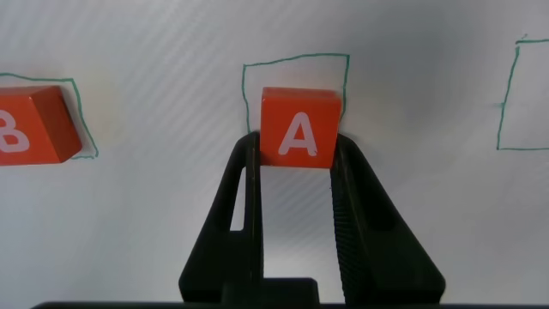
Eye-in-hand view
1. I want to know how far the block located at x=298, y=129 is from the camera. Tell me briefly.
Somewhere near 10.7 centimeters.
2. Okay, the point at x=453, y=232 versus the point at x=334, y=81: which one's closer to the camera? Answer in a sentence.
The point at x=334, y=81 is closer to the camera.
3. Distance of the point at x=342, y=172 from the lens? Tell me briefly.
About 9.9 centimeters from the camera.
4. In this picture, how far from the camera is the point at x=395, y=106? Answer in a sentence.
That's 11.8 centimeters.
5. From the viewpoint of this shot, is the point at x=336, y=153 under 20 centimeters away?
yes
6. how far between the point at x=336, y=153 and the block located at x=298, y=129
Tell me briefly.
Roughly 1.8 centimeters.
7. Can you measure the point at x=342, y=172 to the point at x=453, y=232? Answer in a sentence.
It's about 9.5 centimeters.
